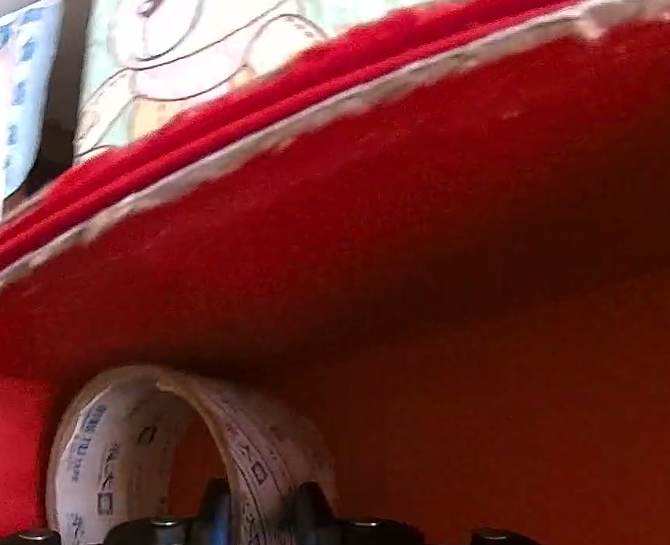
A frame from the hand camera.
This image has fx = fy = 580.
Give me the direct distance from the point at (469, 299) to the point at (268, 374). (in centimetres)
7.8 cm.
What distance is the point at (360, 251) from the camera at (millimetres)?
114 mm.
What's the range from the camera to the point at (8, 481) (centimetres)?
16.3 cm.
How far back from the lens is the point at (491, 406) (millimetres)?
174 mm.
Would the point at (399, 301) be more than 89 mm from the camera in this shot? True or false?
True.
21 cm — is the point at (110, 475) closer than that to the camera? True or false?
True.
